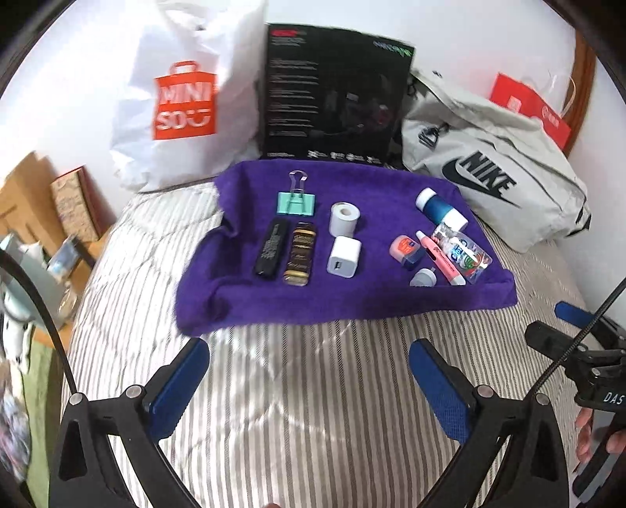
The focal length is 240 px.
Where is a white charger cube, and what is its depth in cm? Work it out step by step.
Pixel: (346, 249)
Edge pixels: (339, 275), (350, 237)
Span in the image = √((350 - 339)² + (275 - 237)²) = 40 px
True span ≈ 3.9 cm
Distance = focal length · true span / span in the image = 240 · 3.9 / 40 = 23.4 cm
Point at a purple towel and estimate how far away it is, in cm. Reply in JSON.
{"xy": [218, 293], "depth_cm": 18.0}
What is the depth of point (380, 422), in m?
0.162
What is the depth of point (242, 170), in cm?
29.0
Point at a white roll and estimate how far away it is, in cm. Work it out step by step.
Pixel: (344, 214)
Edge pixels: (330, 218), (356, 221)
Span in the image = √((356 - 330)² + (221 - 218)²) = 26 px
True span ≈ 2.8 cm
Distance = focal length · true span / span in the image = 240 · 2.8 / 26 = 25.8 cm
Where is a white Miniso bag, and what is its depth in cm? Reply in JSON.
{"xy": [186, 120], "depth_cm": 21.9}
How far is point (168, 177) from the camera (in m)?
0.284
